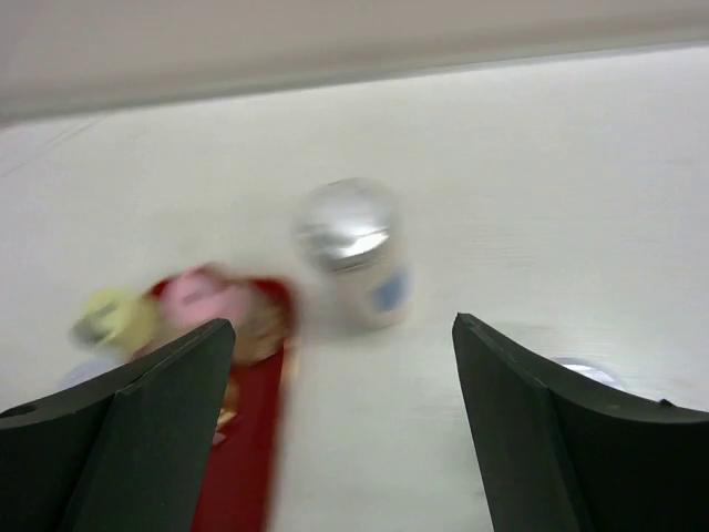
- Distance of point (x=492, y=392) from the lens? Round it. Answer in a sentence.
- The camera is 11 centimeters from point (x=492, y=392).
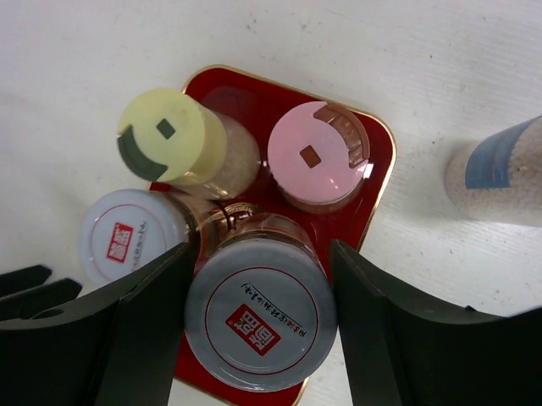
- Distance of point (x=135, y=15) from the lens? Round it. Answer in a sentence.
- The camera is 28 centimeters from point (x=135, y=15).
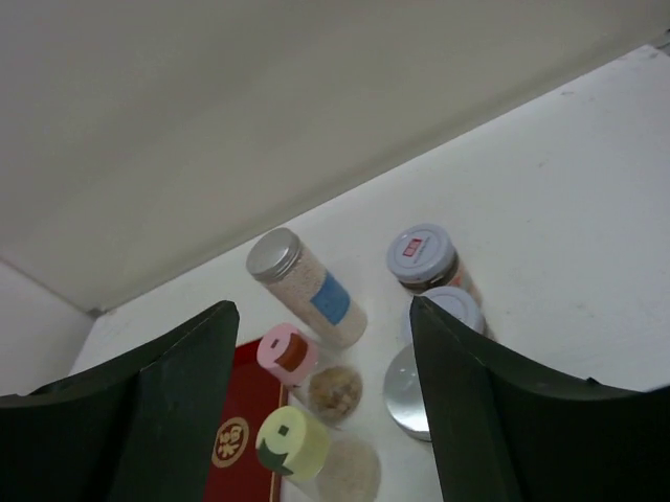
- Distance of point (x=148, y=49) from the lens? Round it. Answer in a sentence.
- The camera is 55 centimeters from point (x=148, y=49).
